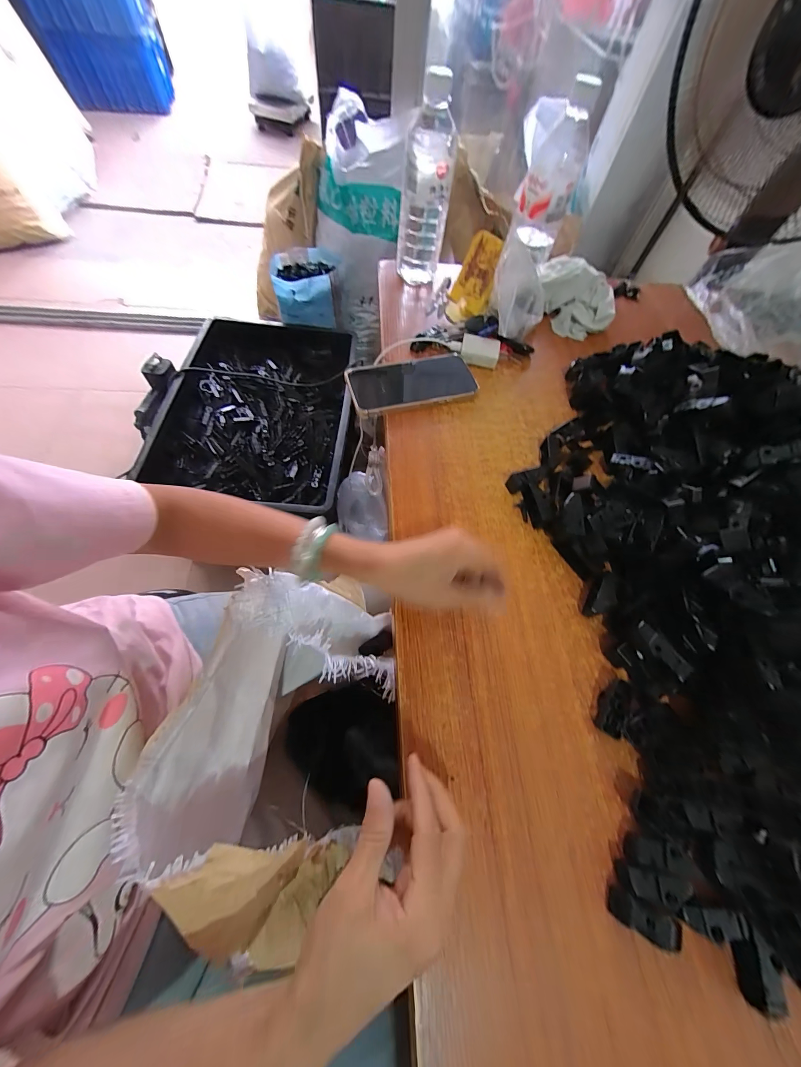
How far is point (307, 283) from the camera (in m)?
0.898
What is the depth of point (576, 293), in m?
0.517
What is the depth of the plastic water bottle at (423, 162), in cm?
49.1
